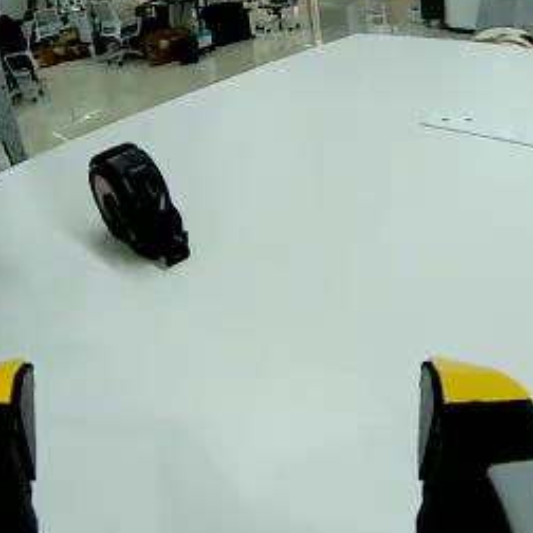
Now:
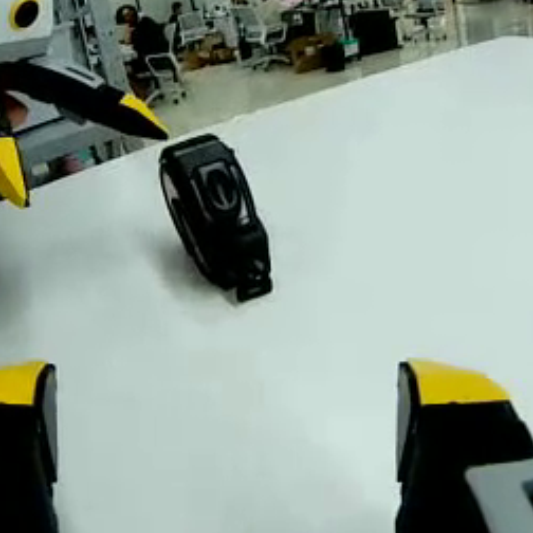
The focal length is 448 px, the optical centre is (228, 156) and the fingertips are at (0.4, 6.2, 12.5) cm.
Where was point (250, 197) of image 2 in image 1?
[166, 188]
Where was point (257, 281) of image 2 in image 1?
[178, 249]
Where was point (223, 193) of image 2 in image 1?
[150, 187]
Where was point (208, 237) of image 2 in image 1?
[138, 222]
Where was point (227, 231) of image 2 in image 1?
[153, 215]
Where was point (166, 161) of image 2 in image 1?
[97, 166]
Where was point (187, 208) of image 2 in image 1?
[120, 201]
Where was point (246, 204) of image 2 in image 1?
[164, 193]
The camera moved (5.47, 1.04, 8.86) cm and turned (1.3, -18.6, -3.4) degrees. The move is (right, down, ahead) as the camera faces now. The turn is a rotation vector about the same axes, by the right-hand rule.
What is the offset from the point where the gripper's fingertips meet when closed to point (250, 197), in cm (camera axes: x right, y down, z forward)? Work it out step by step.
Same point in image 1: (166, 188)
Lens distortion: small
Corrected for the turn = (166, 188) rotated by (-1.3, 18.6, 3.4) degrees = (311, 199)
Disparity in x = 311 - 250 = 61 px
Pixels from centre = 311 - 228 = 83 px
Depth = (focal length × move right - pixels from centre × move ahead) / disparity = (448 × 5.47 - 83 × 8.86) / 61 = (2450.56 - 735.38) / 61 = 1715.18 / 61 = 28.1 cm
Right of the camera = (x - centre x) × depth / focal length = (250 - 228) × 28.1 / 448 = 1.4 cm
Down from the camera = (y - centre y) × depth / focal length = (197 - 156) × 28.1 / 448 = 2.6 cm
From the fingertips = (right, down, depth) - fingertips = (1.4, 2.6, 28.1) - (0.4, 6.2, 12.5) = (1.0, -3.6, 15.6) cm
Between the fingers? no
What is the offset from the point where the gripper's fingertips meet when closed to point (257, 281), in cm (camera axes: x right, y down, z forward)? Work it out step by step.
Same point in image 1: (178, 249)
Lens distortion: small
Corrected for the turn = (178, 249) rotated by (-1.3, 18.6, 3.4) degrees = (319, 262)
Disparity in x = 319 - 257 = 62 px
Pixels from centre = 319 - 228 = 91 px
Depth = (focal length × move right - pixels from centre × move ahead) / disparity = (448 × 5.47 - 91 × 8.86) / 62 = (2450.56 - 806.26) / 62 = 1644.3 / 62 = 26.5 cm
Right of the camera ≈ 1.8 cm
Down from the camera ≈ 7.6 cm
From the fingertips = (right, down, depth) - fingertips = (1.8, 7.6, 26.5) - (0.4, 6.2, 12.5) = (1.4, 1.4, 14.0) cm
Between the fingers? no
